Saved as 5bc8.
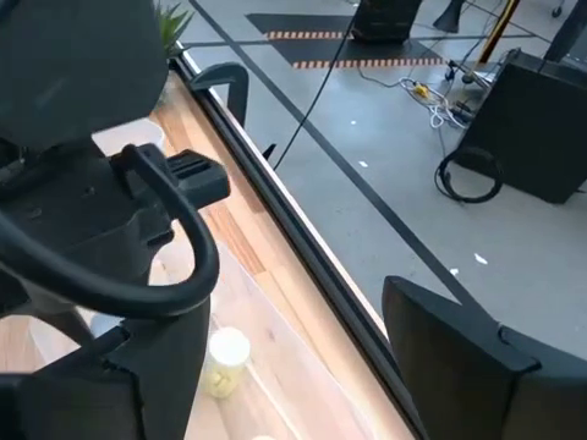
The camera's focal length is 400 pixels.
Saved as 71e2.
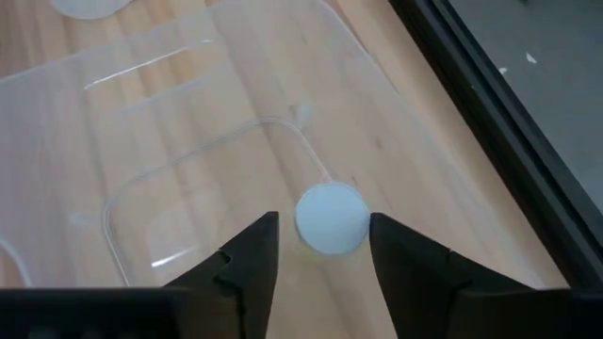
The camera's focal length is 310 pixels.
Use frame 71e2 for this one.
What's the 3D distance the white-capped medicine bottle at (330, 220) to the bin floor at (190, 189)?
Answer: 9.8 cm
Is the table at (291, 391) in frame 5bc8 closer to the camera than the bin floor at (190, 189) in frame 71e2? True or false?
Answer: false
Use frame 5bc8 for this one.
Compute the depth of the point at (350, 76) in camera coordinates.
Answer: 281.6 cm
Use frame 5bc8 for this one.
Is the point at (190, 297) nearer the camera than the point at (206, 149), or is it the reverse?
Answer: the point at (190, 297)
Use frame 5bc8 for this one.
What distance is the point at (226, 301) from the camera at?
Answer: 36.3 cm
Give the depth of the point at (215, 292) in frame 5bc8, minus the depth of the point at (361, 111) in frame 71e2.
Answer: 16.5 cm
